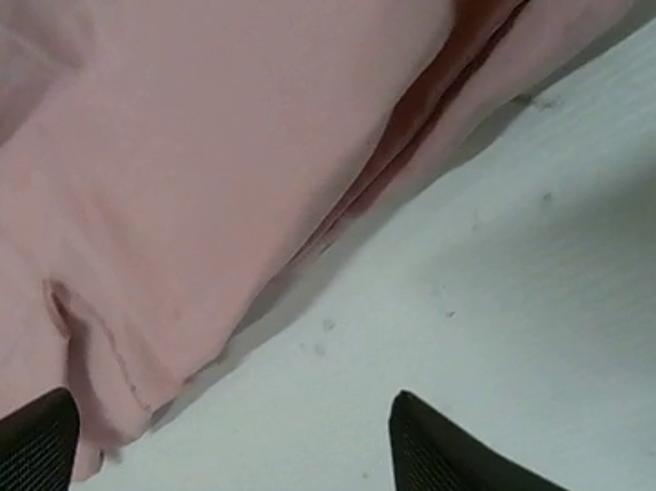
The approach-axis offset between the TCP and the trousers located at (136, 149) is 11.8cm.
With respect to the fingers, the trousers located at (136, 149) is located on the left.
